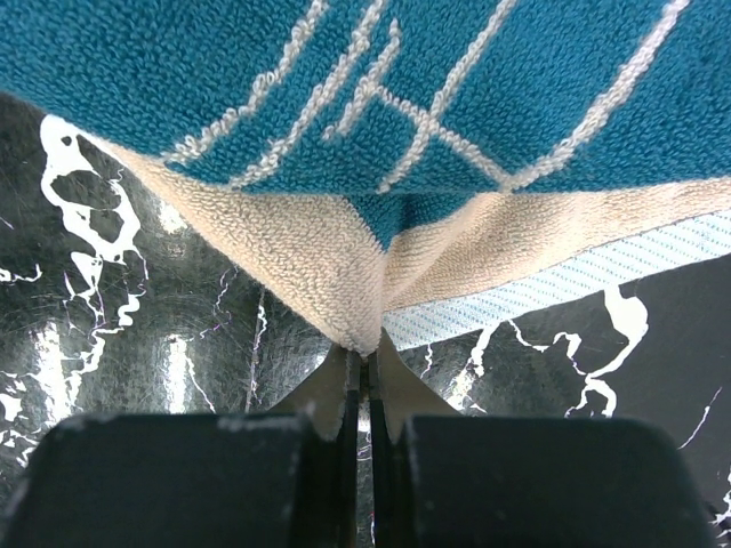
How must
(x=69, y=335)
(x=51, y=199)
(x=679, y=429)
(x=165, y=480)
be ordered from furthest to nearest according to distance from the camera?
(x=679, y=429)
(x=69, y=335)
(x=51, y=199)
(x=165, y=480)

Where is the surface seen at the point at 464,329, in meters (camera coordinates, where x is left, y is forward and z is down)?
(-0.030, 0.145, 0.016)

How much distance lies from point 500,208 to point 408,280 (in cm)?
3.2

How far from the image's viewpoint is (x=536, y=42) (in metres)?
0.08

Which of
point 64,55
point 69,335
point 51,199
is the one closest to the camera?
point 64,55

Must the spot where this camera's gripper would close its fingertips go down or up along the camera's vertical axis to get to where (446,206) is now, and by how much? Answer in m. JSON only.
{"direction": "up", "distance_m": 0.037}

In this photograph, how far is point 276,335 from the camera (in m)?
0.15

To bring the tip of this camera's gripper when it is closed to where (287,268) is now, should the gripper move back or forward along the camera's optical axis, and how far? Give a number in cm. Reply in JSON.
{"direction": "back", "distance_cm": 4.4}

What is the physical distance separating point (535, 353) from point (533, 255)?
48 millimetres

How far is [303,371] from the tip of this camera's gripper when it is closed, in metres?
0.03

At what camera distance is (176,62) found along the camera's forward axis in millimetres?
75

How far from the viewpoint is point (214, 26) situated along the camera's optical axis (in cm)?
7.5

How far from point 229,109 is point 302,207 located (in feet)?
0.09

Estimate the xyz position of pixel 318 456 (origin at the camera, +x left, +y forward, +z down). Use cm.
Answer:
(0.5, 4.2, 1.7)

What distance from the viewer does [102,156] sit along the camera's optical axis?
11.9cm

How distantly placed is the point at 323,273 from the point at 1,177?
95 millimetres

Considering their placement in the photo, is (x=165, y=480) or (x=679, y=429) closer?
(x=165, y=480)

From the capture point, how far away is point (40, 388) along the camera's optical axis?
16.1cm

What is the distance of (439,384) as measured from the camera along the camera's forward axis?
165 millimetres

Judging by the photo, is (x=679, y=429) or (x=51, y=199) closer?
(x=51, y=199)

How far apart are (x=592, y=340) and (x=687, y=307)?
33 millimetres

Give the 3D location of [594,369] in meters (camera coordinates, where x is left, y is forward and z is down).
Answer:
(-0.083, 0.165, 0.033)

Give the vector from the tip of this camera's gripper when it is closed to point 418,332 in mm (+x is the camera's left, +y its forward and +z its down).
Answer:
(-18, -4, -2)

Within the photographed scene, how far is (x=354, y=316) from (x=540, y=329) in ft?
0.24

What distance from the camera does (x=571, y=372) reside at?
0.541 feet

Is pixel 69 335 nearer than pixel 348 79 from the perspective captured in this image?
No

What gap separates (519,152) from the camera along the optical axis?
84mm
